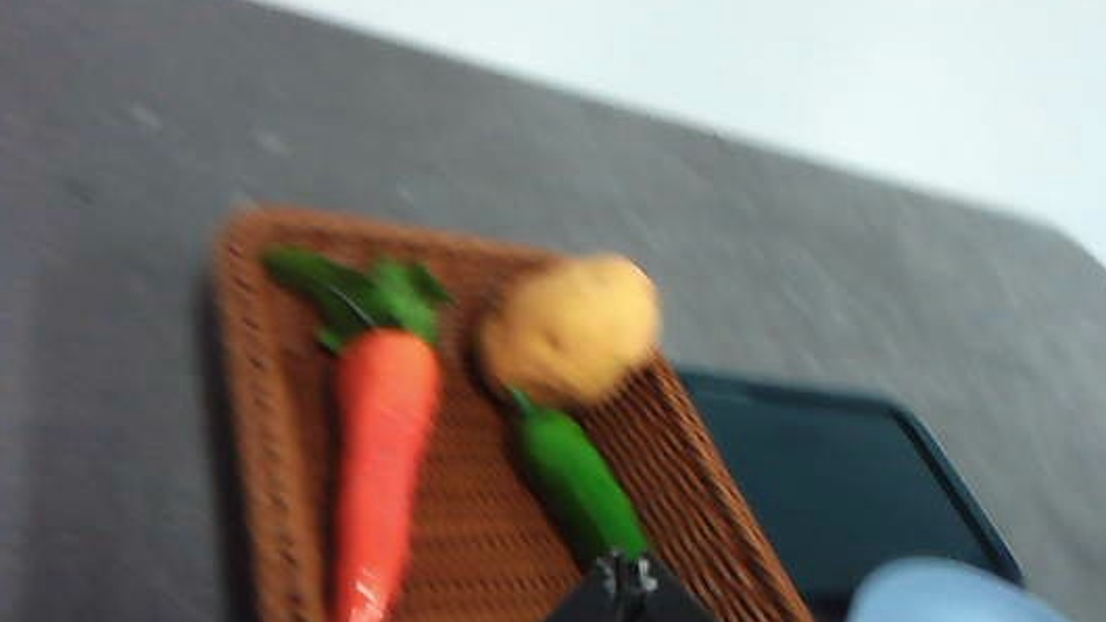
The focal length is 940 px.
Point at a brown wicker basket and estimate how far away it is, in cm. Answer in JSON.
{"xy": [282, 520], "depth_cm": 28.7}
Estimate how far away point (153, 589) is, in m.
0.319
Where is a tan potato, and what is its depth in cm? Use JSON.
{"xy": [568, 328], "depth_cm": 40.8}
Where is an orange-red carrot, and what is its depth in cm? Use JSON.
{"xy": [378, 479], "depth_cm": 34.1}
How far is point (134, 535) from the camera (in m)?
0.330
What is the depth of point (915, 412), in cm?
65.2
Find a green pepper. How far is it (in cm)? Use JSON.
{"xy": [574, 479], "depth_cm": 39.2}
